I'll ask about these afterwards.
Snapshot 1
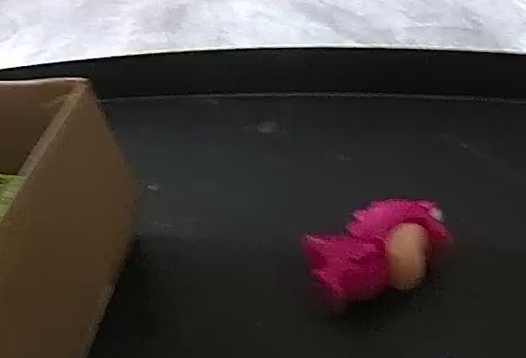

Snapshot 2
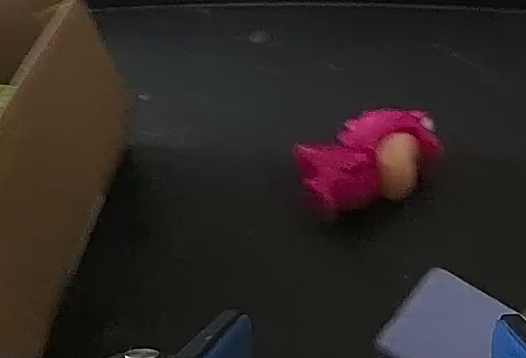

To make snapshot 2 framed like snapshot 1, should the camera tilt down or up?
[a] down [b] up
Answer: b
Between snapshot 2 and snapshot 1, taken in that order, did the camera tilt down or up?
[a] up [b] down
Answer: a
